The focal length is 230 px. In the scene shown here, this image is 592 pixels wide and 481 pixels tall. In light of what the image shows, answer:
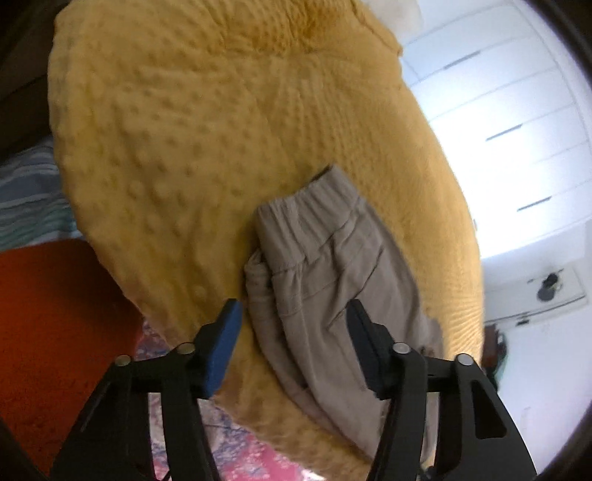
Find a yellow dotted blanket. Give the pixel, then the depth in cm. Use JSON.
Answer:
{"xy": [192, 130], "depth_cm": 20.0}

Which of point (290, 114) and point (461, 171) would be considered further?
point (461, 171)

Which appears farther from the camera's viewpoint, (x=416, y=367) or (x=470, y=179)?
(x=470, y=179)

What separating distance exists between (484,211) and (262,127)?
8.295ft

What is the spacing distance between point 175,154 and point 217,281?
4.90 inches

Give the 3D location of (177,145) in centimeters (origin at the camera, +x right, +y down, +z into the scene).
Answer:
(-11.0, -9.7, 18.6)

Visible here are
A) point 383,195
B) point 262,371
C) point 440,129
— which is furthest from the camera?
point 440,129

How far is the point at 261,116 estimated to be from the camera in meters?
0.261

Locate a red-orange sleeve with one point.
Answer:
[56,333]

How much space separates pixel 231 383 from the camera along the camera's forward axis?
0.161m

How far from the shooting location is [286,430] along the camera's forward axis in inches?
6.76

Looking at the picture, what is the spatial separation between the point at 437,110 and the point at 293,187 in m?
2.223

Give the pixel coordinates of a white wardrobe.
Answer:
(518, 111)

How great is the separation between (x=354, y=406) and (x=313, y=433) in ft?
0.180

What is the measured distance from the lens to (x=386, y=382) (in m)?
0.068

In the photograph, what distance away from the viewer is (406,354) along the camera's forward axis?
73 mm

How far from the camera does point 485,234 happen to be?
6.028 ft

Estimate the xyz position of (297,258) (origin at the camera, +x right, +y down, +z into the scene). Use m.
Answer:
(0.004, 0.009, 0.194)

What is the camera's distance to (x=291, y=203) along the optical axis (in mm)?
215

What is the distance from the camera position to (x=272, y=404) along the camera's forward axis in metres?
0.172
